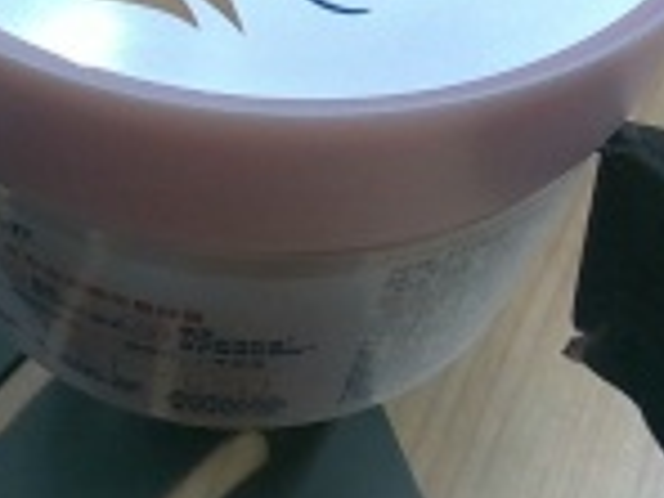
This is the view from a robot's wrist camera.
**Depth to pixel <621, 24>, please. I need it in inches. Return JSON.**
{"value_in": 2.9}

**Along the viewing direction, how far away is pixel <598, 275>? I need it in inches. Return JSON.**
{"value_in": 3.8}

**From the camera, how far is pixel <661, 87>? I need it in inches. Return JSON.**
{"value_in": 9.3}

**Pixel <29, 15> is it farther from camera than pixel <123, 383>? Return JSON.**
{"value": false}

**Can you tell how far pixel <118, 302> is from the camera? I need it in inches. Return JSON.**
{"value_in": 3.6}

